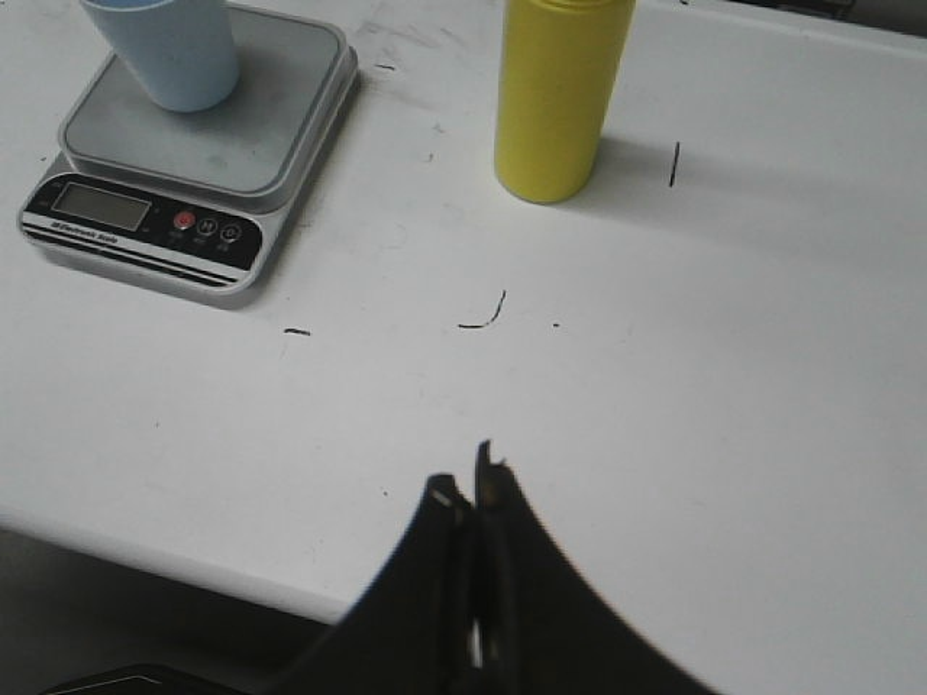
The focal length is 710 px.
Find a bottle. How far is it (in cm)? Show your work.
Location: (555, 93)
Edge pixels: (499, 95), (609, 103)
Apparent size = √((609 - 499)² + (103 - 95)²) = 110 px
Physical size ≈ 6.1 cm
Depth = focal length · physical size / apparent size = 710 · 6.1 / 110 = 39.4 cm
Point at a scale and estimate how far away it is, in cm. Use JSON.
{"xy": [194, 144], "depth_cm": 42.0}
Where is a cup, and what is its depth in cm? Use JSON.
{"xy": [165, 52], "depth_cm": 37.7}
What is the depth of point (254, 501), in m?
0.359
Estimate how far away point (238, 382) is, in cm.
39.0
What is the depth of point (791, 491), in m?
0.365
